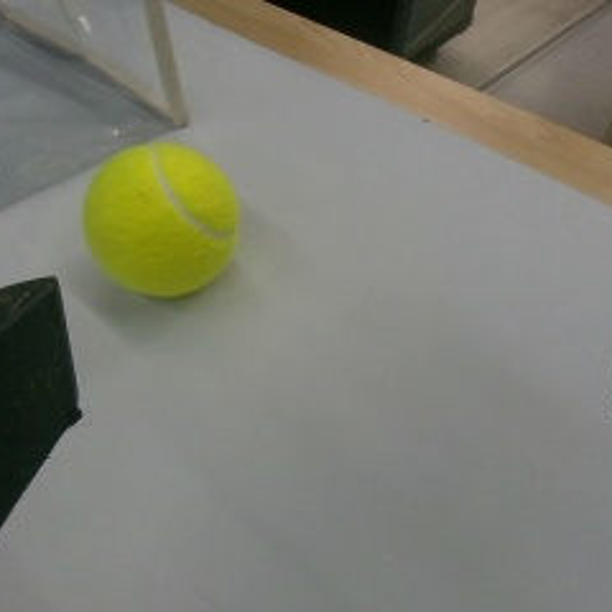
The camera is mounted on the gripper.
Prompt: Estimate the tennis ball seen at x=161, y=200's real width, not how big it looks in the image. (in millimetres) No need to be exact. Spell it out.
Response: Sixty-two millimetres

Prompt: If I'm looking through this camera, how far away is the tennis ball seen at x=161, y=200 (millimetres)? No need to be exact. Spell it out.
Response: Two hundred eighteen millimetres

